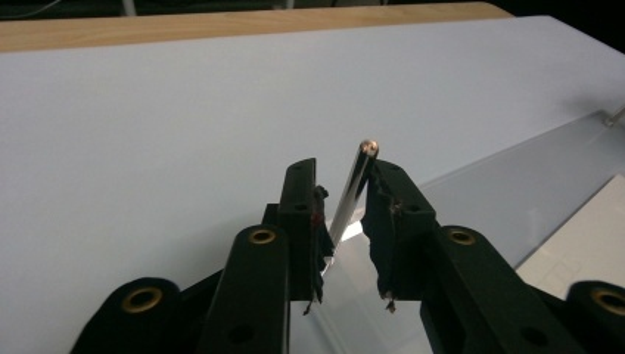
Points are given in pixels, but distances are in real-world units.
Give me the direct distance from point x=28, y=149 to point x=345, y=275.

about 16.4 cm

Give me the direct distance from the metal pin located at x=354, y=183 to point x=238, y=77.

about 16.2 cm

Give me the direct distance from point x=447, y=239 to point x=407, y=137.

about 16.1 cm

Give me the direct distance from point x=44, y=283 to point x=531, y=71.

about 43.2 cm

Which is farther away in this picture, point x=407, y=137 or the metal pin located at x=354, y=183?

point x=407, y=137

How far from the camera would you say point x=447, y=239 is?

about 6.9 cm

